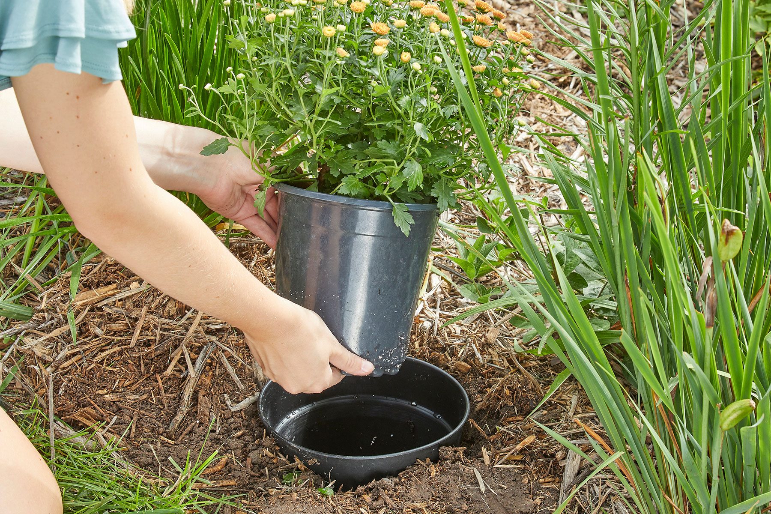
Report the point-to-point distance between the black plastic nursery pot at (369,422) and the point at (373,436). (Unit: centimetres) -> 2.0 centimetres.
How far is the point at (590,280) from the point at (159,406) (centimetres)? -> 46.6 centimetres.
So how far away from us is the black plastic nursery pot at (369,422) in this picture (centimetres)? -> 109.8 centimetres.
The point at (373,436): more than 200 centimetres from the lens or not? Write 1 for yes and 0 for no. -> 0
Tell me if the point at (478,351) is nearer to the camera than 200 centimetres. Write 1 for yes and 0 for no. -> 1
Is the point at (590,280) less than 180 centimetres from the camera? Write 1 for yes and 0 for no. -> 1
